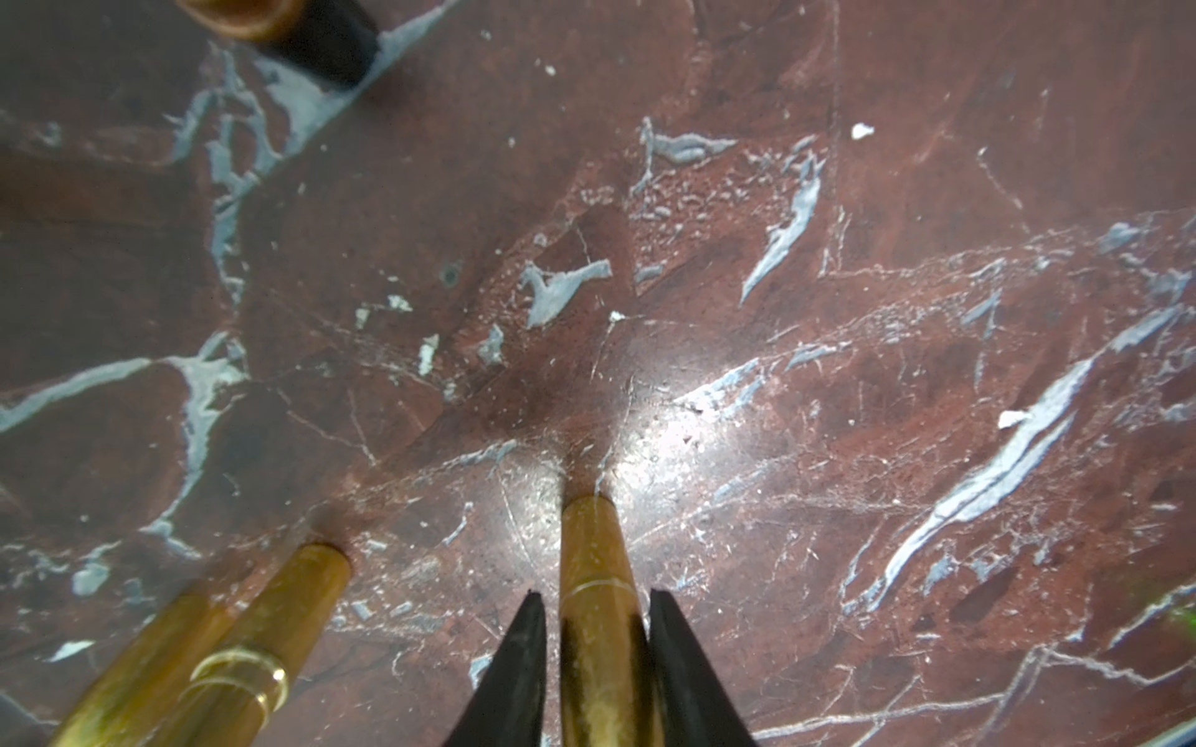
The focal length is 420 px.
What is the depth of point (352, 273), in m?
0.10
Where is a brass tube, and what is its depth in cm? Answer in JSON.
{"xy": [608, 698], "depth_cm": 7.4}
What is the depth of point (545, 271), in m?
0.11
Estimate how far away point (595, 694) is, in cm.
7.5
